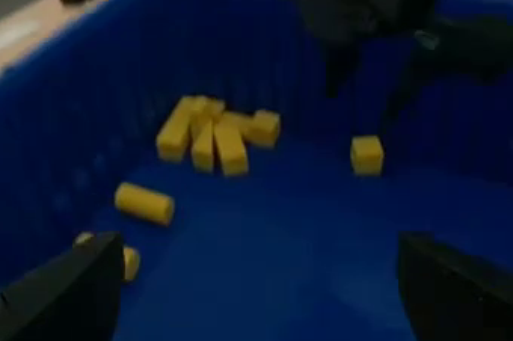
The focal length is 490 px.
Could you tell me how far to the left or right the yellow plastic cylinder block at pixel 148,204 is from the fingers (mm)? From here, 89 mm to the left.
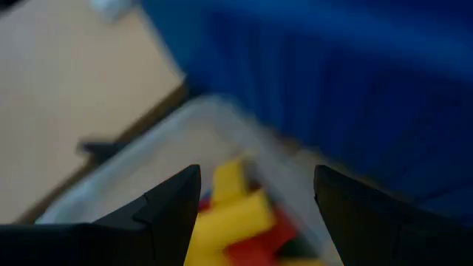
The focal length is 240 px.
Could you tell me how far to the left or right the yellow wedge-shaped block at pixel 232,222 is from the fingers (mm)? From here, 15 mm to the left.
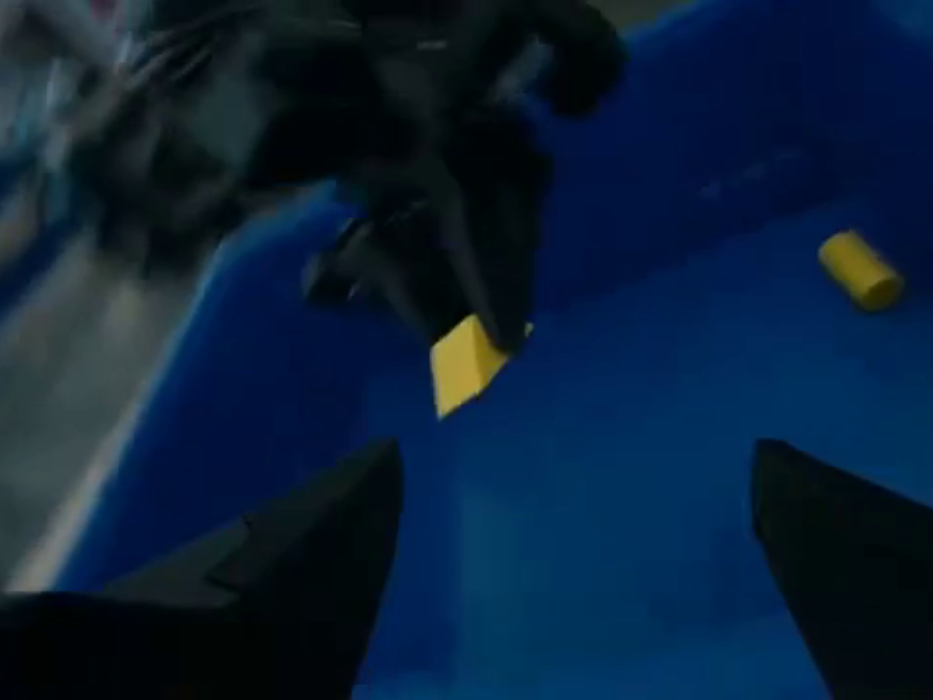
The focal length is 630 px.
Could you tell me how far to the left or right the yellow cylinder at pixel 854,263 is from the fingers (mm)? From here, 223 mm to the right.
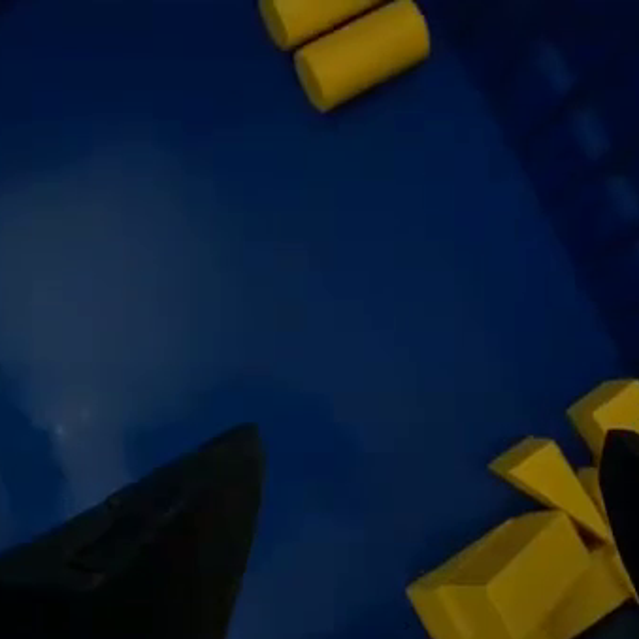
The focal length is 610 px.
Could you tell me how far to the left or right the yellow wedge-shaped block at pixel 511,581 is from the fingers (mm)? From here, 48 mm to the right.
